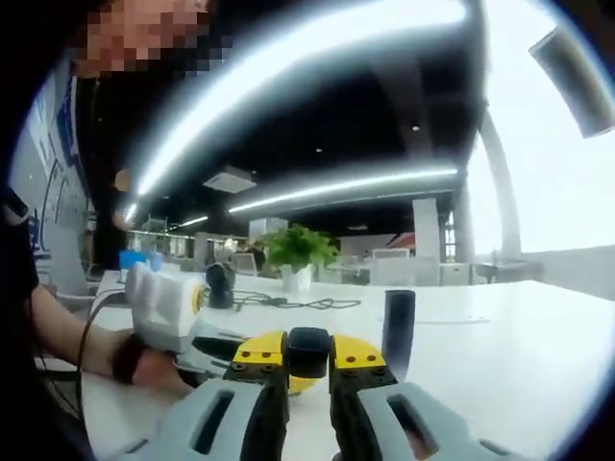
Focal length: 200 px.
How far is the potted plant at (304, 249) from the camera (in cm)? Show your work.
Real span ~ 26.4 cm
Endpoints: (277, 267), (326, 236)
Apparent span = sqrt((326 - 277)**2 + (267 - 236)**2) = 58 px
Distance = focal length * real span / apparent span = 200 * 26.4 / 58 = 91.0 cm
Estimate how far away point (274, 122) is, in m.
2.35
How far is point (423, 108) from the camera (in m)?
1.93
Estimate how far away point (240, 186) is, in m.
3.89
